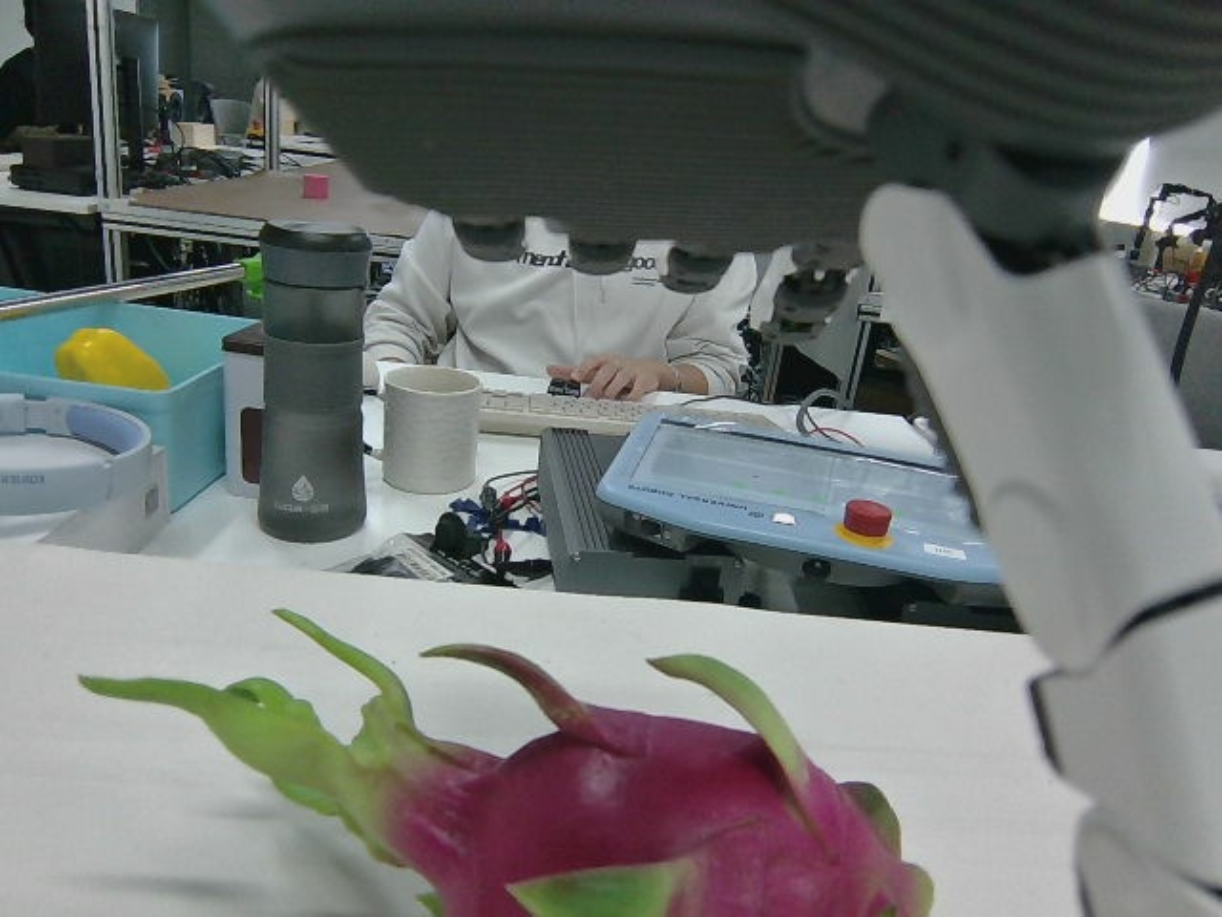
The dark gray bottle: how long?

9.2 inches

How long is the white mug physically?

4.7 inches

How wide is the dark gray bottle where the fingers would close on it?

2.7 inches

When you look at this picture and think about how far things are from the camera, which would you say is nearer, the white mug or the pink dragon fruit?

the pink dragon fruit

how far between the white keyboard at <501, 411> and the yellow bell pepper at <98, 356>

14.6 inches

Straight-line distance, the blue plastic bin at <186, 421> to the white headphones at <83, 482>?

6.1 inches

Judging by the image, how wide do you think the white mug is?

3.1 inches

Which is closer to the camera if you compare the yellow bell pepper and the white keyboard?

the yellow bell pepper

